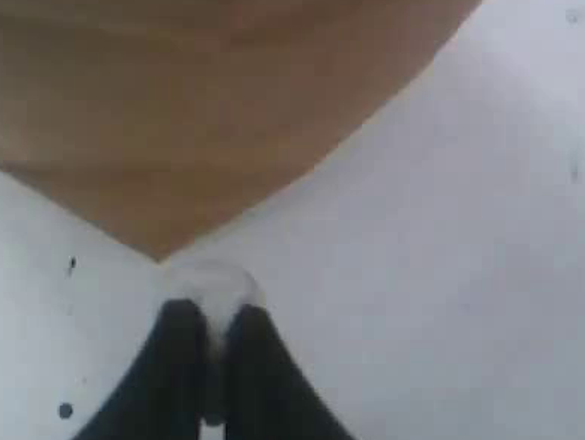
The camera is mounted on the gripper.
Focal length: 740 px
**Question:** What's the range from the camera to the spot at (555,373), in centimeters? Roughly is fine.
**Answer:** 27 cm

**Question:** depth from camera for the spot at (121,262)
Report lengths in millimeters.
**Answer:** 234 mm

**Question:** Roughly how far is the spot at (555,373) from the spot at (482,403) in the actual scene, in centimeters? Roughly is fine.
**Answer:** 3 cm

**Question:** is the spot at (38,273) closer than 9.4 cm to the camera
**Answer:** No

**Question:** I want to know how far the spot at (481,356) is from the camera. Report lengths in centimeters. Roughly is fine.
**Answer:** 26 cm

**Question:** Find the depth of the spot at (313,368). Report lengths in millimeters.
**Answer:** 243 mm

